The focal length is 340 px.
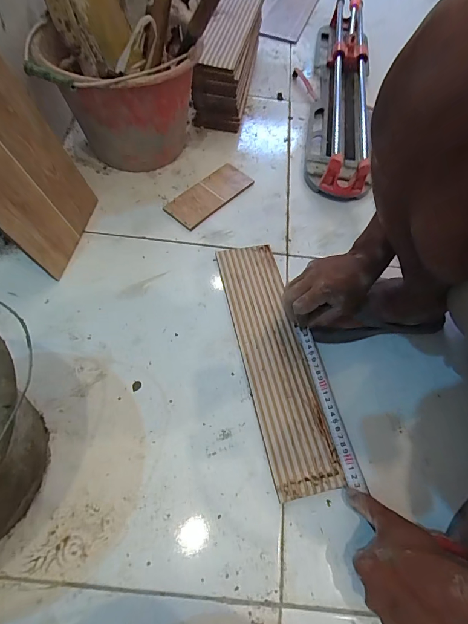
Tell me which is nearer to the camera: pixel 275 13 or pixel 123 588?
pixel 123 588

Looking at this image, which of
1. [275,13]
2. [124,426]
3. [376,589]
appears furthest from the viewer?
[275,13]

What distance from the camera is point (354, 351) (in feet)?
1.764

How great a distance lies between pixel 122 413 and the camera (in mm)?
468

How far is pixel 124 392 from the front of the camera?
0.482 m

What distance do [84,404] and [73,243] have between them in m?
0.283

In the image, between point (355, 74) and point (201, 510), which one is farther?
point (355, 74)

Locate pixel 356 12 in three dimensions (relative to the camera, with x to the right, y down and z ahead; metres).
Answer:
(0.336, -0.823, 0.934)

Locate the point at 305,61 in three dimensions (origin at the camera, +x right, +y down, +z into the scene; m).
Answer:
(0.205, -0.725, 0.983)

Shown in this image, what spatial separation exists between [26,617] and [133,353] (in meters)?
0.310

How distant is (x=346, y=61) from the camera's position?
0.847 meters

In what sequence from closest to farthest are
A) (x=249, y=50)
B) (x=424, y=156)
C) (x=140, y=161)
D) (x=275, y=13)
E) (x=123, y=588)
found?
1. (x=424, y=156)
2. (x=123, y=588)
3. (x=140, y=161)
4. (x=249, y=50)
5. (x=275, y=13)

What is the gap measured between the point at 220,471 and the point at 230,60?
1059mm

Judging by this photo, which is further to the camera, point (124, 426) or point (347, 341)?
point (347, 341)

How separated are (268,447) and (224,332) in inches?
7.05

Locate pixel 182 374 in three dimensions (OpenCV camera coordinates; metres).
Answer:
(-0.075, 0.092, 0.500)

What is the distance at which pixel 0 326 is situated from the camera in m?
0.526

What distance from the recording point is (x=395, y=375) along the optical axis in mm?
525

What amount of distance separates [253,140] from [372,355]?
1.812ft

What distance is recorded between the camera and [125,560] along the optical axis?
392mm

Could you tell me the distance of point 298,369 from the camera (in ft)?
1.662

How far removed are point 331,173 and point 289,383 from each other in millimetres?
419

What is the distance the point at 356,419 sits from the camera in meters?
0.494
